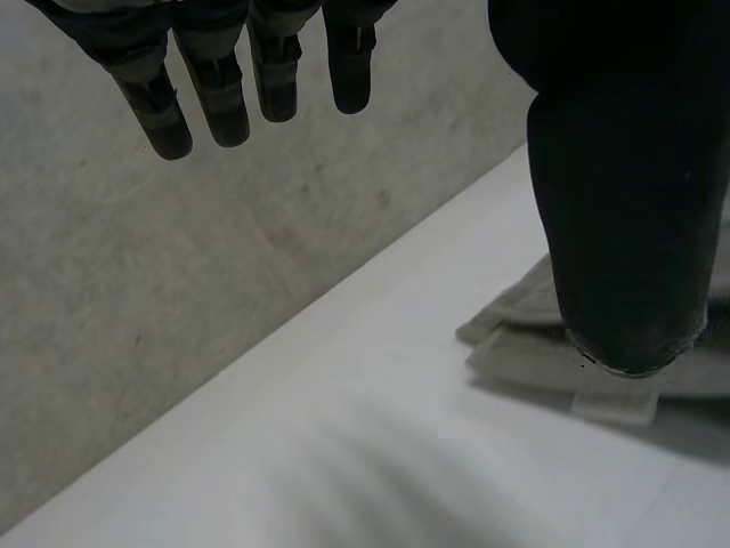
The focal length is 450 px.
the point at (267,274) depth value: 65.9 centimeters
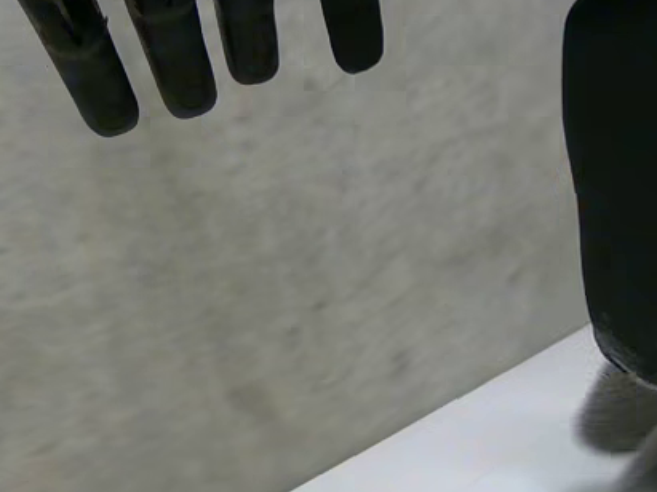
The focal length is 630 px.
the point at (144,473) depth value: 59.2 centimeters
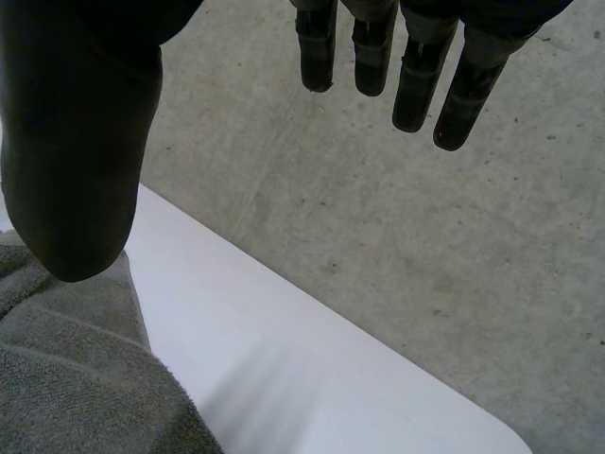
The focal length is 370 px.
the point at (477,390) depth value: 66.2 centimeters
